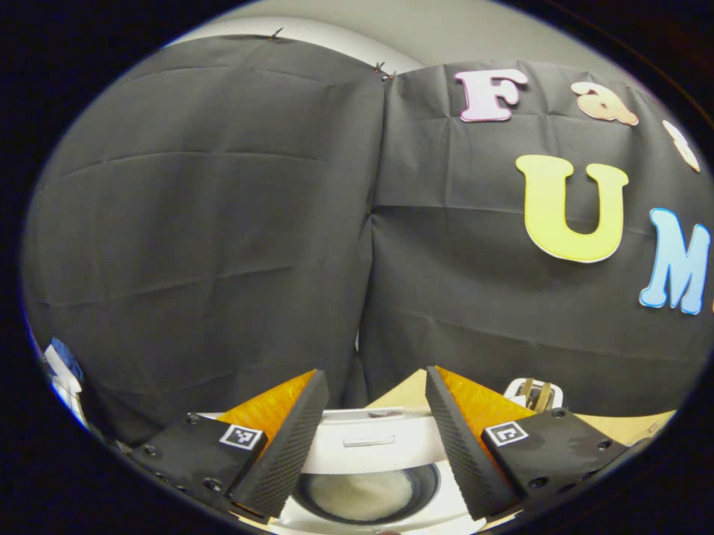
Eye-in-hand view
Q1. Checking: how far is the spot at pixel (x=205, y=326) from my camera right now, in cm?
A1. around 57.7 centimeters

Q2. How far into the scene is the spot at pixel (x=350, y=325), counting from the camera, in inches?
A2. around 34.0 inches

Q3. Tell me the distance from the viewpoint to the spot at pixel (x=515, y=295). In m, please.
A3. around 0.550 meters

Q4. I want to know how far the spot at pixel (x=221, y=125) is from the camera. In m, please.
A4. around 0.478 meters

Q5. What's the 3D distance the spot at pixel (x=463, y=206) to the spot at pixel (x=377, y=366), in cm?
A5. around 77.4 centimeters

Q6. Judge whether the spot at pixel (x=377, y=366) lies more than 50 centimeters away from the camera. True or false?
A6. true

